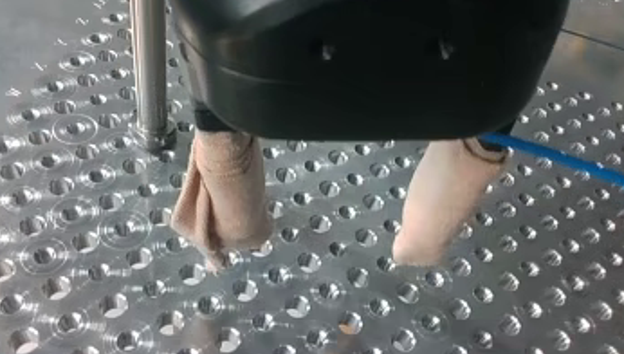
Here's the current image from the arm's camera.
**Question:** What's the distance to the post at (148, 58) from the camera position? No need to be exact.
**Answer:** Depth: 20 centimetres.

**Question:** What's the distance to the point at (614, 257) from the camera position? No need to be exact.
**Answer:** Depth: 25 centimetres.

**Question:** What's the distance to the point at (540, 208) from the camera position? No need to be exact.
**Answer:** Depth: 26 centimetres.

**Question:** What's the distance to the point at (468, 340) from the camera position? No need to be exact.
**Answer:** Depth: 20 centimetres.

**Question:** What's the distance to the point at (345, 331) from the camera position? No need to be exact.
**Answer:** Depth: 20 centimetres.

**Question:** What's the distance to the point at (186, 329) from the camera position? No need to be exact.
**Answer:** Depth: 18 centimetres.

